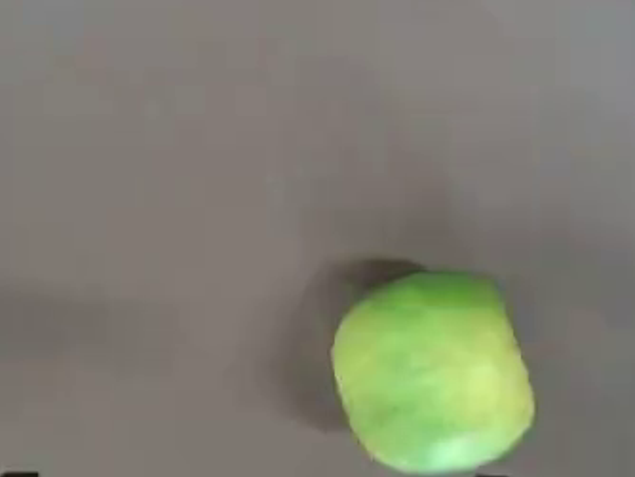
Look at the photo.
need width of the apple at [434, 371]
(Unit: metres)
Around 0.071 m, I'd say.
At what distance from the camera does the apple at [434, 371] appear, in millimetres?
Estimated at 269 mm.
